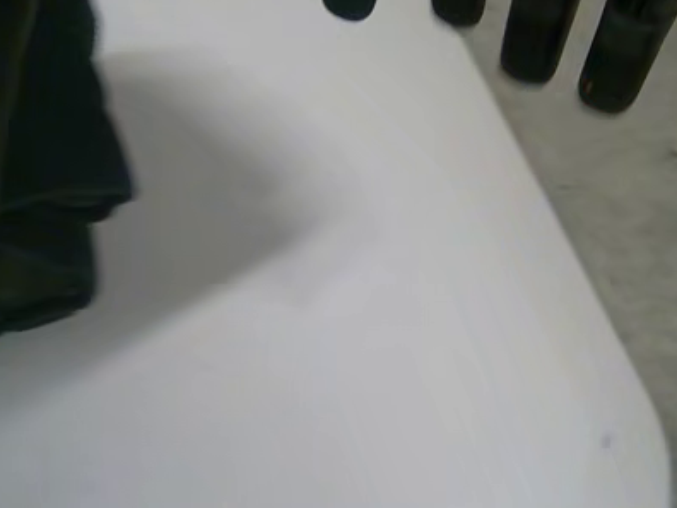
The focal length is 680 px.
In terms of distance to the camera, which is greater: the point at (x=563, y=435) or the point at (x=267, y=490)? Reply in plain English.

The point at (x=563, y=435) is further away.

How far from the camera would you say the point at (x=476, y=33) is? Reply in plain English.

0.58 m.

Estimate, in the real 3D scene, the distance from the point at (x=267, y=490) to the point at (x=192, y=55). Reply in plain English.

~0.22 m

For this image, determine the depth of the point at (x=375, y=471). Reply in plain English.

That's 0.34 m.

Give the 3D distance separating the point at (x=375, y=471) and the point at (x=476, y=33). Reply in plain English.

The distance is about 0.40 m.

